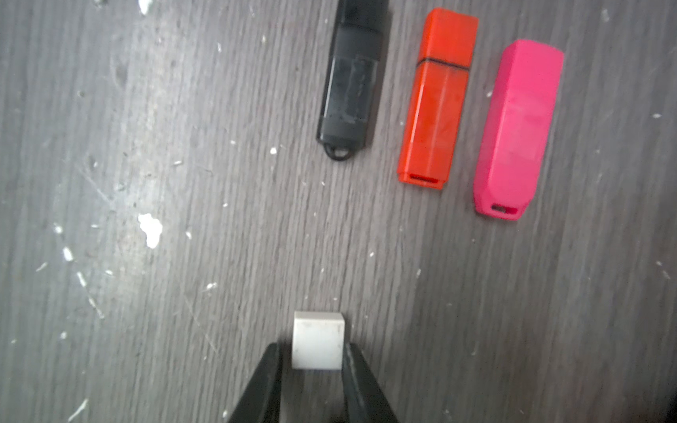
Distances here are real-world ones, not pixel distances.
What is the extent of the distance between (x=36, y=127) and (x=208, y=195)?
59 mm

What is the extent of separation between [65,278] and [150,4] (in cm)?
9.1

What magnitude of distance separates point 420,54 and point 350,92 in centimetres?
3.0

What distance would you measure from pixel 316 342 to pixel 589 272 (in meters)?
0.11

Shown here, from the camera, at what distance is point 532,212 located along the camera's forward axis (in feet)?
0.36

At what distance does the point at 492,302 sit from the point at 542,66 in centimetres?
8.2

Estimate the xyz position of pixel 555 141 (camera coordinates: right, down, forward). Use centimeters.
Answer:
(8.3, -2.5, 10.9)

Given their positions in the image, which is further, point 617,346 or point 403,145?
point 617,346

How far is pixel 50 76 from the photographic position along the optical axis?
0.08 meters

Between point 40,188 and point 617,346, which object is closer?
point 40,188

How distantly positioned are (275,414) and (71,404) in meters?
0.07

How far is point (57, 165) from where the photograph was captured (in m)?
0.08

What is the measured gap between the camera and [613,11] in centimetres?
10.9

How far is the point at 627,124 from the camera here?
0.372ft

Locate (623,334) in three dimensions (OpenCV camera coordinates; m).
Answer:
(0.116, 0.046, 0.119)

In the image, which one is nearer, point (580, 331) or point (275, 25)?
point (275, 25)

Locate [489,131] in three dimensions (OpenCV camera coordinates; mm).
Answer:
(54, -27, 101)

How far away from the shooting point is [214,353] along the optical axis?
0.09m

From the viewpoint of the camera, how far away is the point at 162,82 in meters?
0.08

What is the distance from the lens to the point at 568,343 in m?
0.12

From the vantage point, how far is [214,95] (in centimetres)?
8.7
